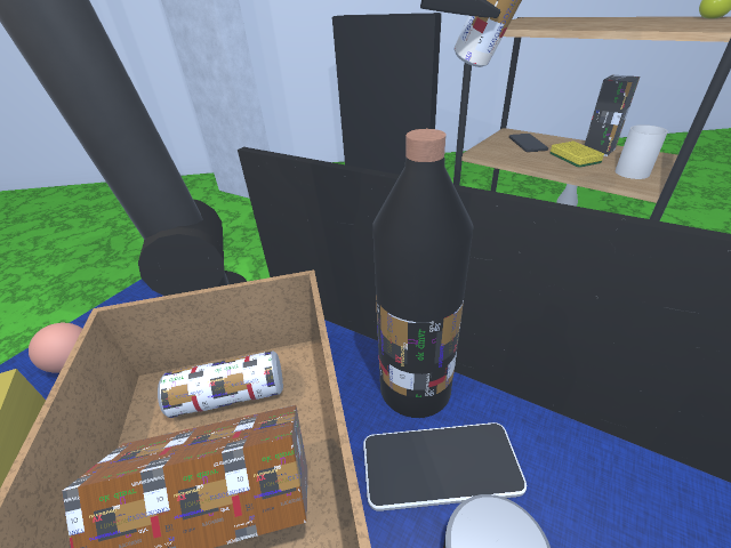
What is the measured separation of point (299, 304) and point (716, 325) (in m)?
0.559

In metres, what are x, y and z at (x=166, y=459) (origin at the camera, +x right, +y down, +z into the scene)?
(-0.162, 0.151, 0.311)

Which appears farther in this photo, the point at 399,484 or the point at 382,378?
the point at 382,378

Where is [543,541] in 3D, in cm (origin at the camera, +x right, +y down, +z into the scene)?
(14.5, 21.9, 31.2)

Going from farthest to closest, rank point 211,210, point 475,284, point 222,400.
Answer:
point 475,284, point 211,210, point 222,400

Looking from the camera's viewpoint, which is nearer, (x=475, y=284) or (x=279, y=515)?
(x=279, y=515)

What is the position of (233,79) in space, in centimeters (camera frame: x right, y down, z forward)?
(-68.3, -100.9, 198.2)

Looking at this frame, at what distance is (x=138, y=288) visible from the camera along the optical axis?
67.3 cm

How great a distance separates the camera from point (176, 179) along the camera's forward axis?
0.472 meters

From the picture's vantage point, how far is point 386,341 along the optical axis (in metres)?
0.392

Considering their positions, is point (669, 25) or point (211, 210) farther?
point (669, 25)

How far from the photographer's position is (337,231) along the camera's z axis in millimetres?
792

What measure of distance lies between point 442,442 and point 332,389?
0.154 metres

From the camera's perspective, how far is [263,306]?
492mm

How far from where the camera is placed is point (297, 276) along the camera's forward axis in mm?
477

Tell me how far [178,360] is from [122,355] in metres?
0.065

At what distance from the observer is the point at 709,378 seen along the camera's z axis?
558mm

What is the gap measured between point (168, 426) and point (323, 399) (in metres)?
0.184

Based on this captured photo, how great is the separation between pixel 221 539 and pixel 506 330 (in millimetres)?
560

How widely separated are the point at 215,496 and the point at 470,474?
239mm

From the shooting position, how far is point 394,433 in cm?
42.3

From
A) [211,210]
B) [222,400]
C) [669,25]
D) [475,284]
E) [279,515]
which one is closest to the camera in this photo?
[279,515]

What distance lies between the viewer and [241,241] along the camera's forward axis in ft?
6.635
